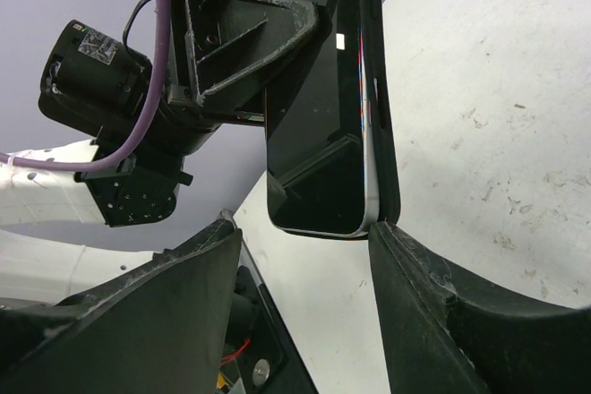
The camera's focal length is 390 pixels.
Project the fingertip-to-phone seen at (322,178) vector onto the approach axis: how long is it?
0.024 meters.
